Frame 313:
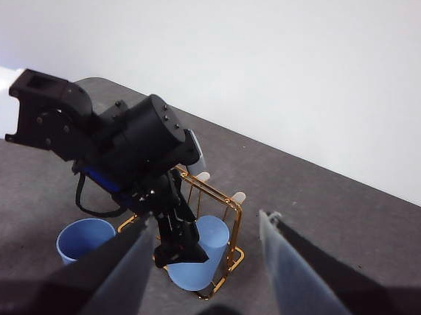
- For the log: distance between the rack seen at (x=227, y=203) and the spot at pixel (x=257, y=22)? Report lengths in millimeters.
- 501 mm.
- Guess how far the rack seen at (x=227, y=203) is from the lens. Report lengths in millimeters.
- 524 mm.
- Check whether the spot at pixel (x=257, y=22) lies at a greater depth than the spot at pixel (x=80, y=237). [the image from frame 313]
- Yes.
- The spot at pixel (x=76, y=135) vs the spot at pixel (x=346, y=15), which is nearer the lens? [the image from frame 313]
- The spot at pixel (x=76, y=135).
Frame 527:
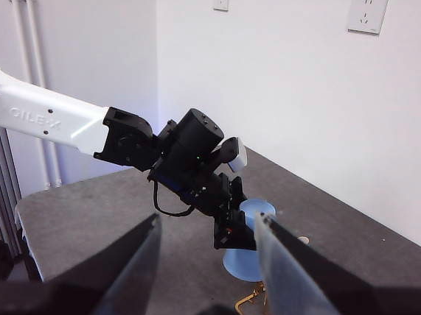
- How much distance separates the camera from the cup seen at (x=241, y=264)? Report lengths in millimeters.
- 516 mm.
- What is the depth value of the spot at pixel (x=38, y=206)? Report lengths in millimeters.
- 852 mm.
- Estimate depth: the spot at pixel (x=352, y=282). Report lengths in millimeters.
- 82 mm.
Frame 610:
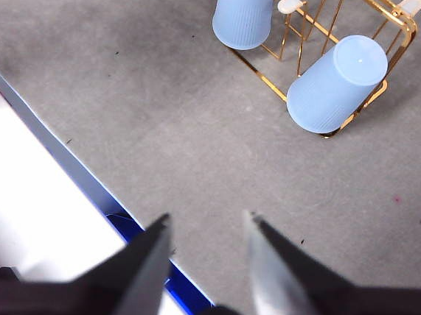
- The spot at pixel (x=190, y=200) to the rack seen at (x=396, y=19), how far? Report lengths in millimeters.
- 306 mm.
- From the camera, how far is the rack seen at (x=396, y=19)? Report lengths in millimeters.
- 318 mm.
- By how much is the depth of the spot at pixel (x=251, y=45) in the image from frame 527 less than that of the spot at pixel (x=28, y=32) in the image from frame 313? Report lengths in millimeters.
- 163 mm.
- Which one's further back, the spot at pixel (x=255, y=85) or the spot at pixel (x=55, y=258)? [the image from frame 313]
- The spot at pixel (x=255, y=85).
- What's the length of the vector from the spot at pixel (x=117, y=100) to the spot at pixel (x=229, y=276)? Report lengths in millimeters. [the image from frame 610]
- 295 mm.
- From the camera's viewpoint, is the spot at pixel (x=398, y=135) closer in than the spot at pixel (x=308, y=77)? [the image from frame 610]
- No.
